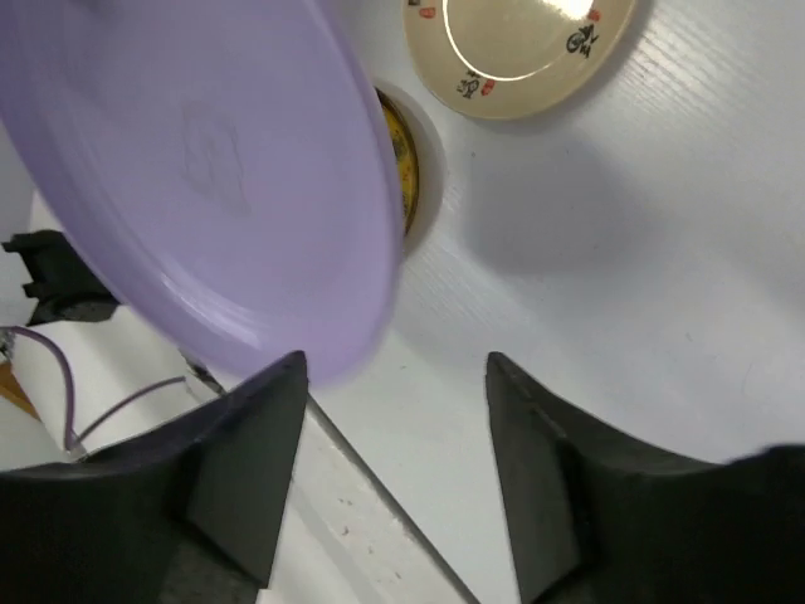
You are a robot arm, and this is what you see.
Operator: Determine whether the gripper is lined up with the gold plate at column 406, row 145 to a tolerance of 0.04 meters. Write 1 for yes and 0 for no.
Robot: 0
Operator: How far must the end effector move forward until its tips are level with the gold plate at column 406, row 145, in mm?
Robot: 230 millimeters
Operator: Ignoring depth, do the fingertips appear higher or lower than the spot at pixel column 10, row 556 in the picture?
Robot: higher
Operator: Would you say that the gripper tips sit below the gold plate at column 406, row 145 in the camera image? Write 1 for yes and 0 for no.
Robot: 1
